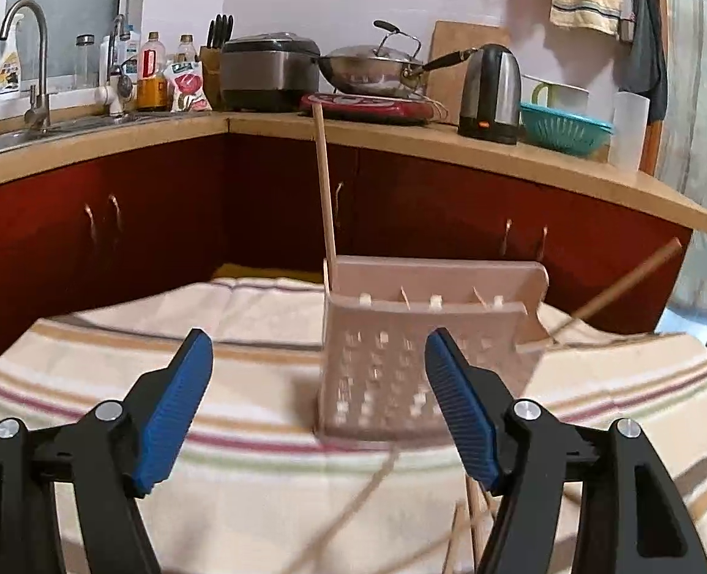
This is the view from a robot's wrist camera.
Determine whether the point at (150, 136) or the point at (413, 326) is closer to the camera. Answer: point at (413, 326)
Tell me the distance between the point at (413, 326) and the point at (543, 176). I need it in millimetres. Answer: 523
What's the depth of the point at (104, 92) in this frame in millimetres? Answer: 856
The point at (38, 376) — depth in millimetres? Answer: 283
